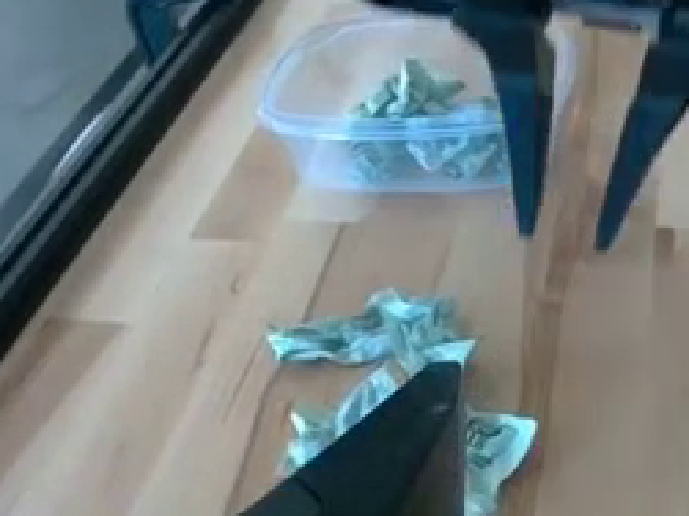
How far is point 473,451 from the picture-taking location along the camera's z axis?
0.304 m

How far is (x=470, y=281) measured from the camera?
1.221 feet

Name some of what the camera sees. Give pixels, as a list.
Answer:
- clear bin (402,116)

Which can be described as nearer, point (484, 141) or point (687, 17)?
point (687, 17)

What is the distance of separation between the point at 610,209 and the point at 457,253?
10.3 centimetres

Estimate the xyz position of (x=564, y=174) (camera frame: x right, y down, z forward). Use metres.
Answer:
(0.103, -0.039, 0.405)

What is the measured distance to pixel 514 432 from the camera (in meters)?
0.302

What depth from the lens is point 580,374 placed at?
0.323 m

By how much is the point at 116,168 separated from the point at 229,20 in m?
0.143

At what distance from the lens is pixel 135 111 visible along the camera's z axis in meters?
0.506

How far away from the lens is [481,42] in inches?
11.33

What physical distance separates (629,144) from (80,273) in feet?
0.886

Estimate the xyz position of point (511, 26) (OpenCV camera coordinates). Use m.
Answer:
(0.054, -0.075, 0.281)

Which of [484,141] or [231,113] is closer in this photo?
[484,141]

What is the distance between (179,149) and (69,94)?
2000 mm

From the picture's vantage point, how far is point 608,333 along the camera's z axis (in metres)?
0.332

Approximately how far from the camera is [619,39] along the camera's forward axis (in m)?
0.471
